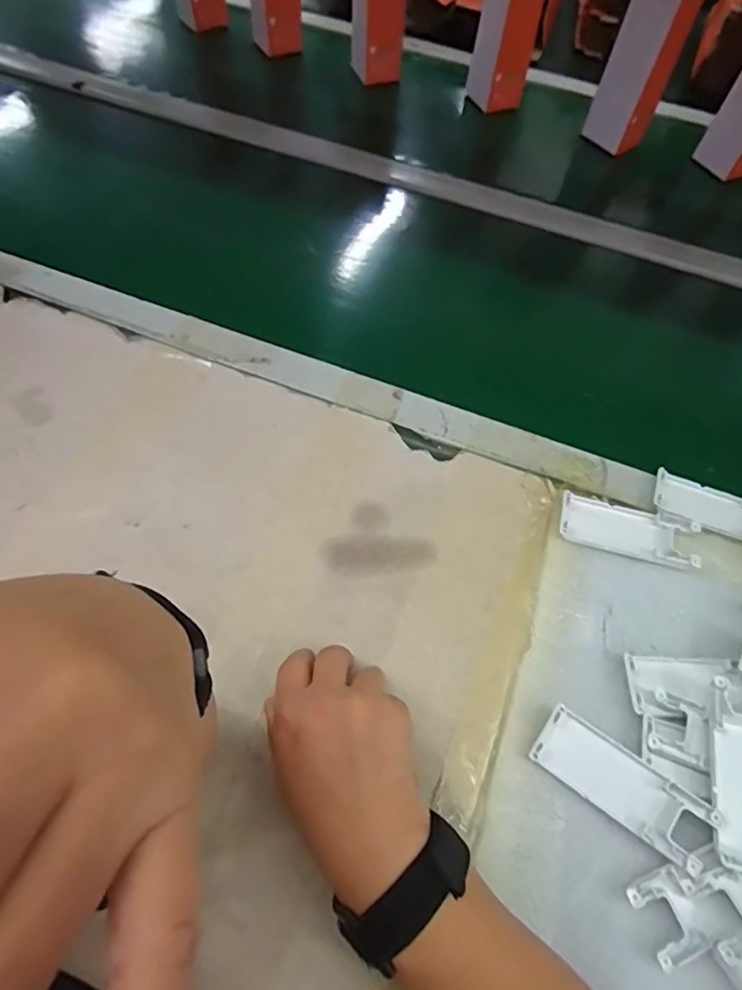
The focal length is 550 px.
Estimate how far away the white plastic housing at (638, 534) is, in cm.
43.3
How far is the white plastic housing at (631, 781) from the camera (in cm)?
34.2
